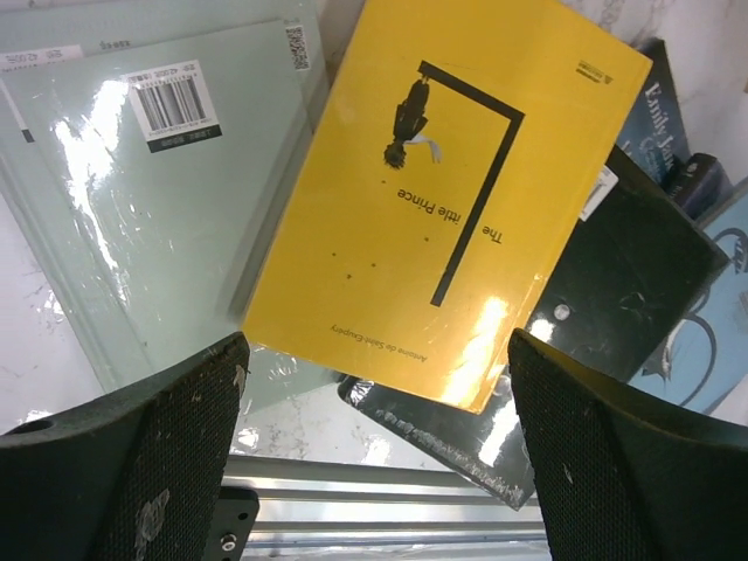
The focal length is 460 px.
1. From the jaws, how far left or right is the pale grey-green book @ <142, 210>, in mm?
110 mm left.
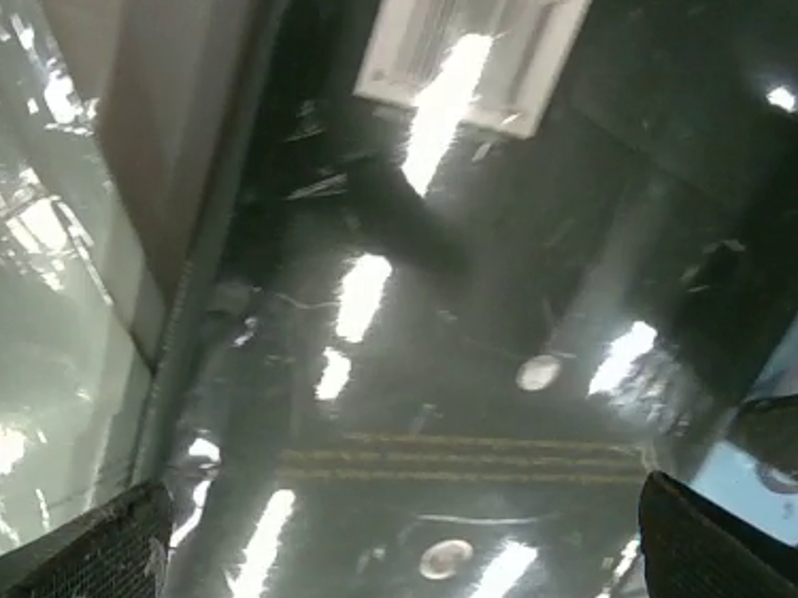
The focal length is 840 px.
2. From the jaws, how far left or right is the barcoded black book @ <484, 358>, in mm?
18 mm right.
